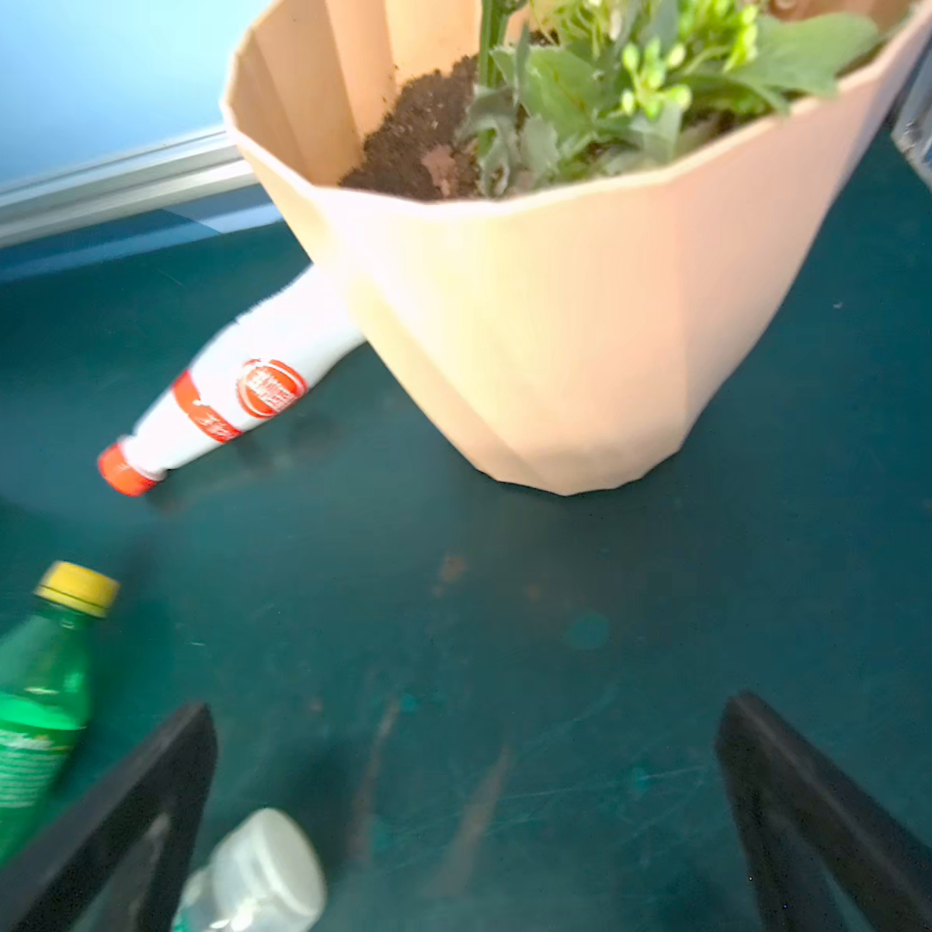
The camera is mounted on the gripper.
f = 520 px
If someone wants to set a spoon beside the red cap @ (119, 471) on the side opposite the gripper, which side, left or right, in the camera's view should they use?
Left.
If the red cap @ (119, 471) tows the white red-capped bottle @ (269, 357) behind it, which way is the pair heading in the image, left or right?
Left.
